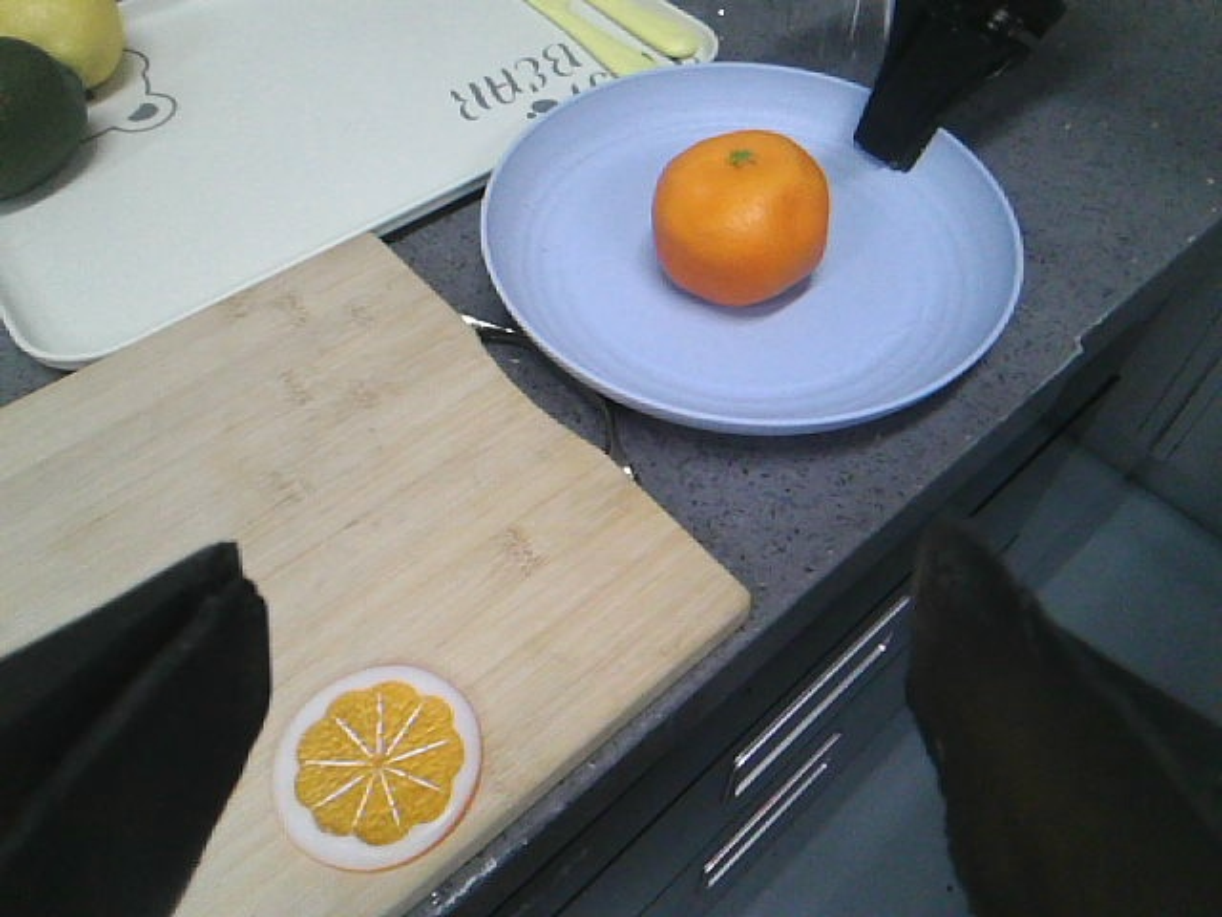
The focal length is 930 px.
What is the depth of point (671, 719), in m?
0.294
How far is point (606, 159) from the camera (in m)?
0.456
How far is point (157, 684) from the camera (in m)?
0.078
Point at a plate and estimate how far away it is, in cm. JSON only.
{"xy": [909, 297], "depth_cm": 39.8}
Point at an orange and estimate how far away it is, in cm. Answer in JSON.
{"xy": [739, 199], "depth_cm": 36.9}
